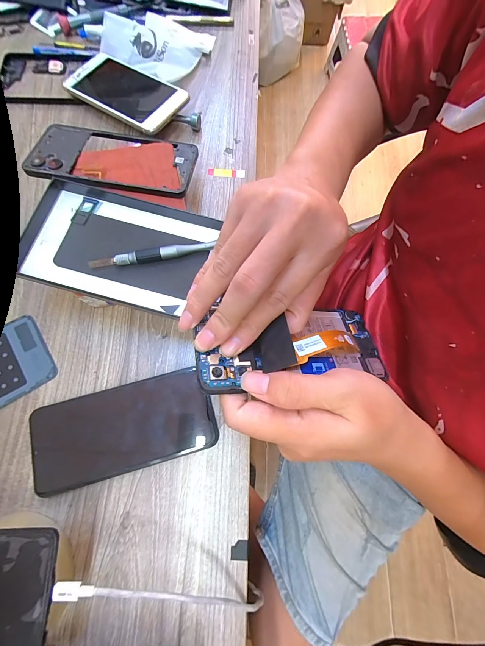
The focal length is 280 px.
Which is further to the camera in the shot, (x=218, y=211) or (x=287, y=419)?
(x=218, y=211)

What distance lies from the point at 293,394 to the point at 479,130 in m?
0.207

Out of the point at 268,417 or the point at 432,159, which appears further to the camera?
the point at 432,159

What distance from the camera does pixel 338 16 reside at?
4.699 ft

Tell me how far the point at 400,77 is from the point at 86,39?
0.429 m

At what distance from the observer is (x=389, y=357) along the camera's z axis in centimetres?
29.9

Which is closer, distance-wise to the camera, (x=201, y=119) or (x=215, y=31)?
(x=201, y=119)

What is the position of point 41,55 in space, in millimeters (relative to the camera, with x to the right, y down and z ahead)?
(-271, -361, 379)

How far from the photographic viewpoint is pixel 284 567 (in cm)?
41.3

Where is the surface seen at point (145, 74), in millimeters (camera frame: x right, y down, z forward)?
(-126, -323, 365)

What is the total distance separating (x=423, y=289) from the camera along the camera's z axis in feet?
0.790

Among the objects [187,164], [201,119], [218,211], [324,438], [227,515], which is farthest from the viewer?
[201,119]

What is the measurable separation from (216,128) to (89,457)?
402 millimetres

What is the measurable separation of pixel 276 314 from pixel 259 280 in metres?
0.034

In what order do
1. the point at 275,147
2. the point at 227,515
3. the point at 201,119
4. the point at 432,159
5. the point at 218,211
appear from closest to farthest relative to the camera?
the point at 432,159
the point at 227,515
the point at 218,211
the point at 201,119
the point at 275,147

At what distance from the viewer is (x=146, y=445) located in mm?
250

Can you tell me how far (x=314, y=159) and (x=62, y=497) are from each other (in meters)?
0.360

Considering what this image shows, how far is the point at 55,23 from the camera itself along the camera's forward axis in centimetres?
39.6

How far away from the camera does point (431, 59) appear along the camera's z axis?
0.739 feet

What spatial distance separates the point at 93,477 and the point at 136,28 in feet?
1.745

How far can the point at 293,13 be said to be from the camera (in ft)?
4.297

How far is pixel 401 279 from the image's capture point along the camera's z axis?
26.8 cm

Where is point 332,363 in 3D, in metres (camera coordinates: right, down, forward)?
(0.072, 0.033, 0.227)
